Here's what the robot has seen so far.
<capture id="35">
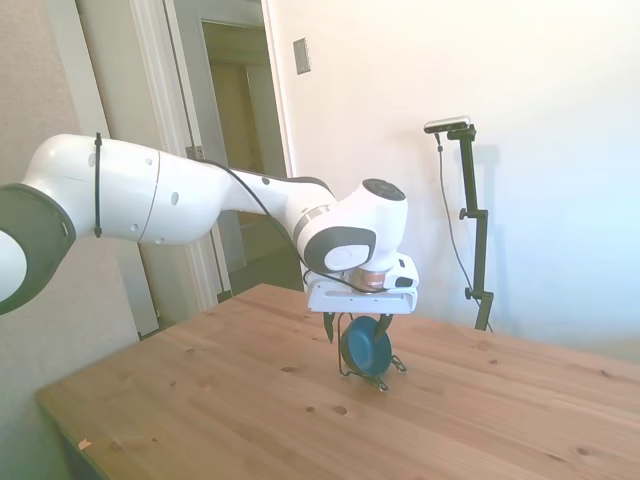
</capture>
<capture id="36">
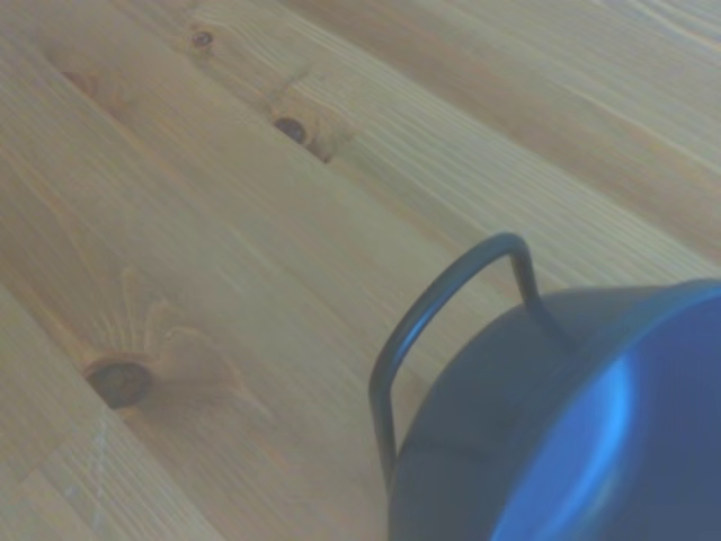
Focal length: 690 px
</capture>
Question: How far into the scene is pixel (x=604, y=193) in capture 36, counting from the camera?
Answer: 28.3 cm.

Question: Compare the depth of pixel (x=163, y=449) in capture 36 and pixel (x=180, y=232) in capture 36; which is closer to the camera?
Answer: Pixel (x=163, y=449) in capture 36.

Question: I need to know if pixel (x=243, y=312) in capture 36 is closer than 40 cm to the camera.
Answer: Yep.

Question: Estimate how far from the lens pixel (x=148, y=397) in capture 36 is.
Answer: 28.2 cm.

